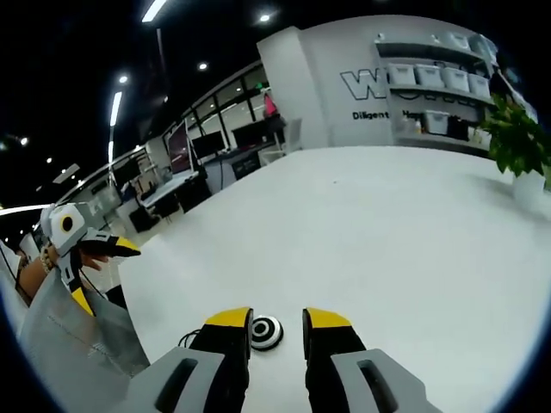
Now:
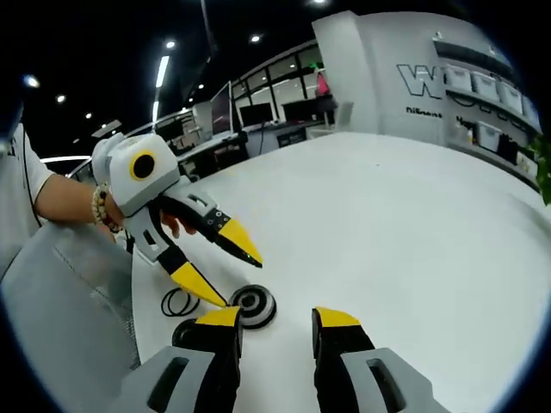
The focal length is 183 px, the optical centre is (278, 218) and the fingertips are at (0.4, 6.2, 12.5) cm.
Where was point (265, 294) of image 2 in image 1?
[273, 321]
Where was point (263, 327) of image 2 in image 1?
[274, 348]
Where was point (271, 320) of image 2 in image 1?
[279, 341]
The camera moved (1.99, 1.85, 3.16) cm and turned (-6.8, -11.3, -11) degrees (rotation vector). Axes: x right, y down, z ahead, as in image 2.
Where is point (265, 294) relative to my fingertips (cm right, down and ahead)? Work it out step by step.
Same point in image 1: (273, 321)
Lens distortion: too large to triangulate
Estimated depth ~ 14.6 cm
Right of the camera ~ -1.1 cm
Down from the camera ~ 6.5 cm
From the fingertips = (right, down, depth) - fingertips = (-1.1, 6.5, 14.6) - (0.4, 6.2, 12.5) = (-1.5, 0.3, 2.1) cm
Between the fingers? no
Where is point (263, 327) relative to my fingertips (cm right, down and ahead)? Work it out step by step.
Same point in image 1: (274, 348)
Lens distortion: too large to triangulate
Estimated depth ~ 13.9 cm
Right of the camera ~ -1.2 cm
Down from the camera ~ 9.6 cm
From the fingertips = (right, down, depth) - fingertips = (-1.2, 9.6, 13.9) - (0.4, 6.2, 12.5) = (-1.6, 3.4, 1.4) cm
Between the fingers? no
